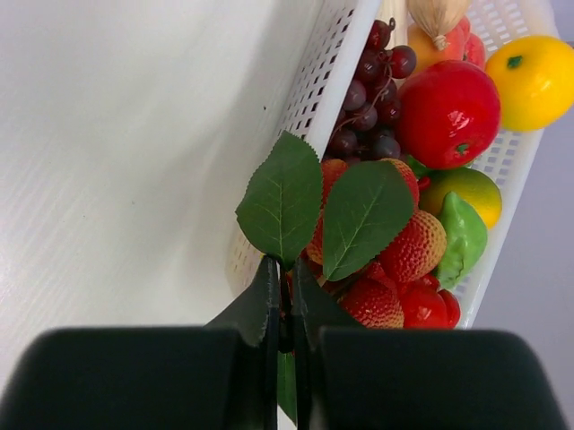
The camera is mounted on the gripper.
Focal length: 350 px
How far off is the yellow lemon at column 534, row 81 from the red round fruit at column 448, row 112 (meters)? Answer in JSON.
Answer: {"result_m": 0.107}
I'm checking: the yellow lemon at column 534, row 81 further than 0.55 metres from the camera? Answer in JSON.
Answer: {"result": false}
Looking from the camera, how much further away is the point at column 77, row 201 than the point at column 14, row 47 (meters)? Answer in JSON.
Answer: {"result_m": 0.032}
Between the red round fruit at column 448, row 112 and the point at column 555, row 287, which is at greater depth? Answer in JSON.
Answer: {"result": "point at column 555, row 287"}
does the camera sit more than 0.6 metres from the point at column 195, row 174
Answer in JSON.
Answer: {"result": false}
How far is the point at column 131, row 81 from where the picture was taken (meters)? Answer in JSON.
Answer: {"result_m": 0.216}
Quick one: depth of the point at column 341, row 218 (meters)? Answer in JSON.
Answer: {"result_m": 0.161}
